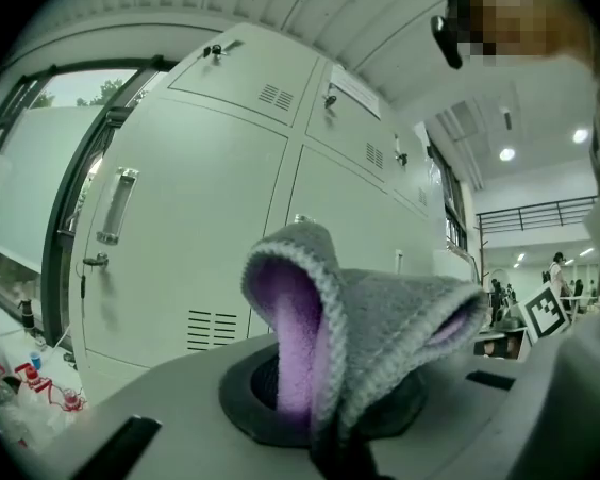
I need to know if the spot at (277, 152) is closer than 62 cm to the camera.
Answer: Yes
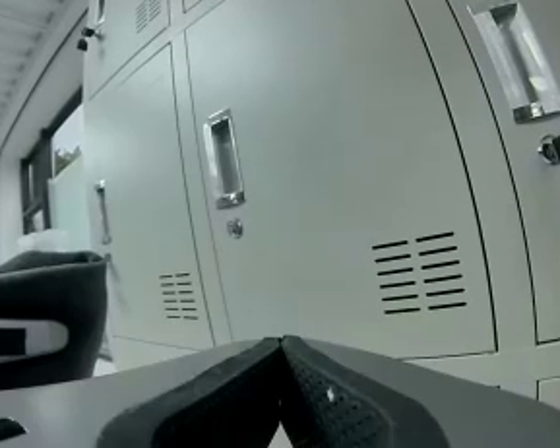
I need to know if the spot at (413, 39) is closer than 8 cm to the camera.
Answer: No
